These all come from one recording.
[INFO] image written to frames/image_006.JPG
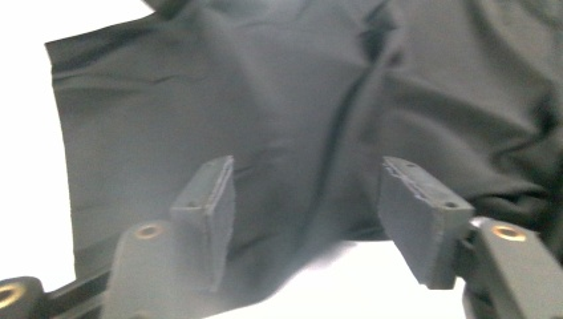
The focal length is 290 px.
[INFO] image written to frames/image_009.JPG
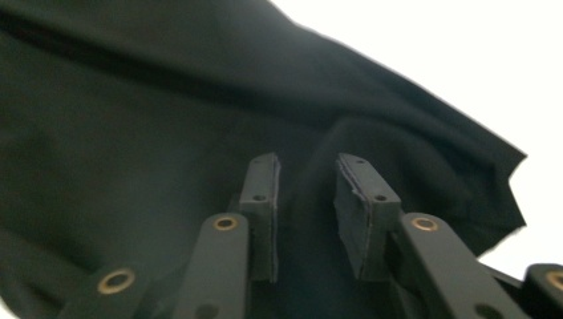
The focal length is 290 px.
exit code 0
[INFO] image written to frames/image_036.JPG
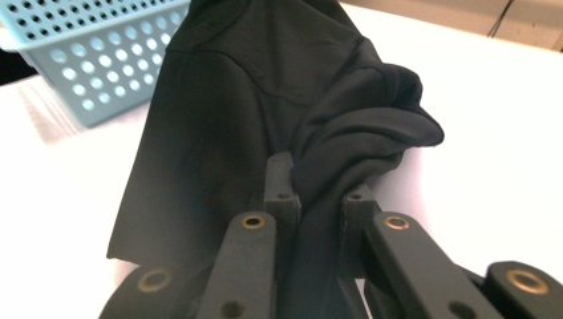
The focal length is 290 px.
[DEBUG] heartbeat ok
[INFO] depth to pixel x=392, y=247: 6.2 cm.
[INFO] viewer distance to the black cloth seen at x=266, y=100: 17.3 cm.
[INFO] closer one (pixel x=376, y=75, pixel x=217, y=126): Pixel x=376, y=75.
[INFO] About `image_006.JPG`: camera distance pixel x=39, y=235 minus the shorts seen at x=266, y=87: -4.8 cm.
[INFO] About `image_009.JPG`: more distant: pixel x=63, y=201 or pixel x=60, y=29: Pixel x=60, y=29.
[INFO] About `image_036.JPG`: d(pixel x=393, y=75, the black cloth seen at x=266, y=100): 7.4 cm.
